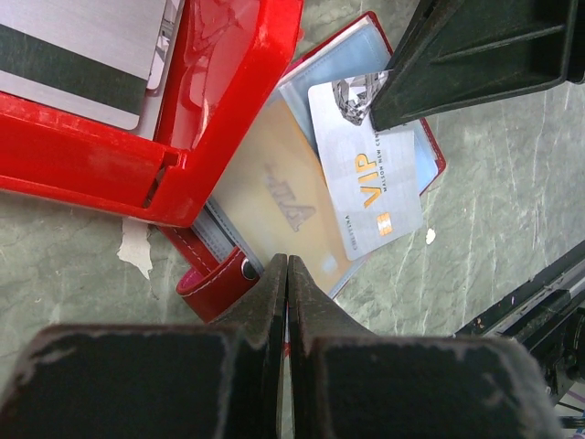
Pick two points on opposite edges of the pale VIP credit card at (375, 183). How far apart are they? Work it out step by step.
Real span ≈ 8.3 cm
Edges: (350, 79), (390, 240)
Apparent span = √((390 − 350)² + (240 − 79)²) = 166 px
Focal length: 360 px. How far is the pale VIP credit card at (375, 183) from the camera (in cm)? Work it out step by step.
Distance = focal length × real span ÷ apparent span = 360 × 8.3 ÷ 166 = 18.0 cm
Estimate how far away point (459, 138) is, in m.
0.249
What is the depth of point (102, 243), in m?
0.129
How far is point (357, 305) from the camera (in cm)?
19.7
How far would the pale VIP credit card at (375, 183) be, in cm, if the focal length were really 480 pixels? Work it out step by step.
Distance = focal length × real span ÷ apparent span = 480 × 8.3 ÷ 166 = 24.0 cm
